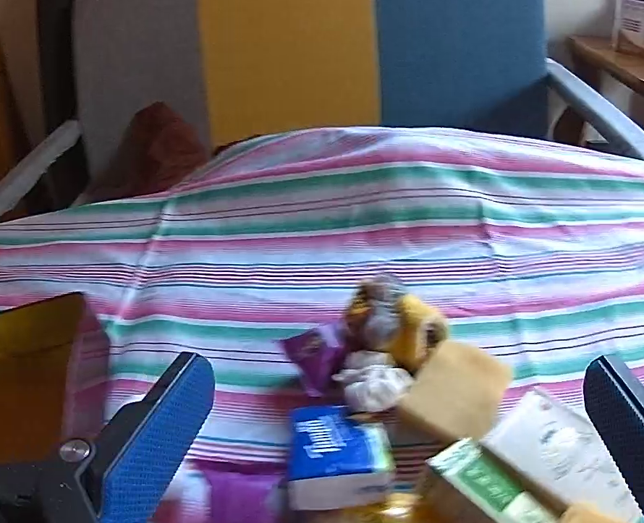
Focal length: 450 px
> Under 40 cm from the camera, the blue packet near (333, 450)? Answer yes or no.
yes
> how far away is the blue packet near (333, 450) from the white packet near (554, 443)
Give it in cm.
12
> If I'm looking through this camera, how far away is the point at (267, 511)? Give it in cm.
21
> is the purple packet near (239, 504) behind the green box near (493, 497) depth-wise
Answer yes or no.
yes
> In this photo, does the white packet near (554, 443) lie less than 10 cm from the point the shot was taken from? Answer yes or no.
no
> What's the distance from my viewpoint to the point at (323, 407)? Give it in cm.
27
> how far away is the point at (111, 367) from the camera in this shot
Give it in cm.
34
